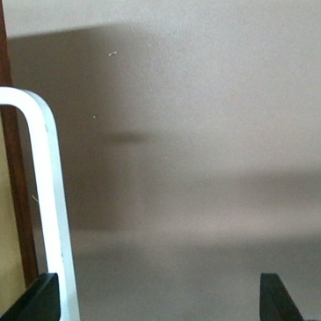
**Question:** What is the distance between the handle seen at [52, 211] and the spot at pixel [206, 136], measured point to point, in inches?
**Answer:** 6.5 inches

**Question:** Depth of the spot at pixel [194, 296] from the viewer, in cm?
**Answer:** 30.6 centimetres

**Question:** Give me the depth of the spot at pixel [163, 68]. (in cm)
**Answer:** 28.3 centimetres

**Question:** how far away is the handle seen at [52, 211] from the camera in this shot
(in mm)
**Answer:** 148 millimetres

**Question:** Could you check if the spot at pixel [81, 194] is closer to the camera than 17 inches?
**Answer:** Yes

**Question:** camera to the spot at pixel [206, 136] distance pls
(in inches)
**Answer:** 11.2 inches

